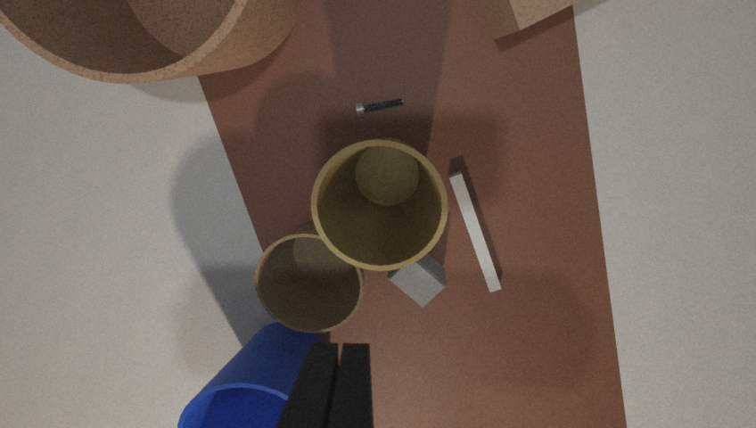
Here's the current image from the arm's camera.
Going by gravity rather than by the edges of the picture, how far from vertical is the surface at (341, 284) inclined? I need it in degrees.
15°.
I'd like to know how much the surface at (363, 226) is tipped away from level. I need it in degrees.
82°.
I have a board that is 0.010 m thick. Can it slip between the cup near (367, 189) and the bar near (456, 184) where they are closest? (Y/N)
Y.
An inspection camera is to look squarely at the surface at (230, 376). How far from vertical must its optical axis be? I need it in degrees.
81°.
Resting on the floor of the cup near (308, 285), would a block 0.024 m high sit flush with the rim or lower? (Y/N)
Y.
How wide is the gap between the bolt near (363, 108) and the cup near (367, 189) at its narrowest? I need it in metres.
0.015 m.
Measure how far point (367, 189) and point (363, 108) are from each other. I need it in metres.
0.053 m.
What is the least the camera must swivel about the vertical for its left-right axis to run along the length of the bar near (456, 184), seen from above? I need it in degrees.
68°.
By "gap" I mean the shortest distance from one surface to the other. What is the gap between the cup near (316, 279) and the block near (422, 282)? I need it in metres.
0.016 m.
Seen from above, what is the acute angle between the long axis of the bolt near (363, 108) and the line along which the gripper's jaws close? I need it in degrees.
11°.
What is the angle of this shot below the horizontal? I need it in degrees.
71°.
